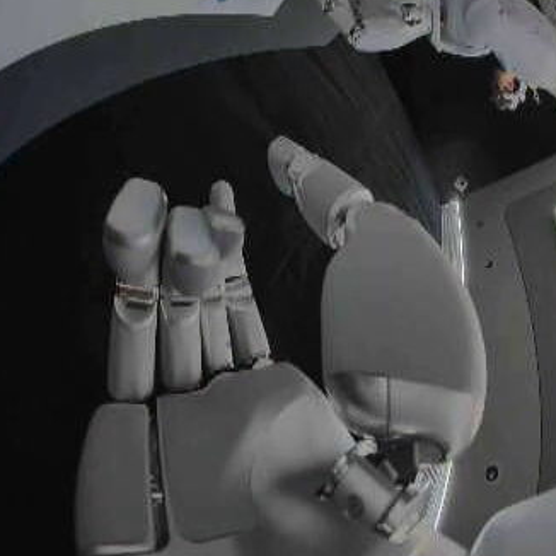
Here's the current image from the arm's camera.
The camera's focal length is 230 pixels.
The photo places the spot at (110,87) at a depth of 18cm.
Of the two, the spot at (147,21) and the spot at (183,12), the farther is the spot at (183,12).
The straight-line distance between the spot at (156,7) and the spot at (183,12) is 4cm.
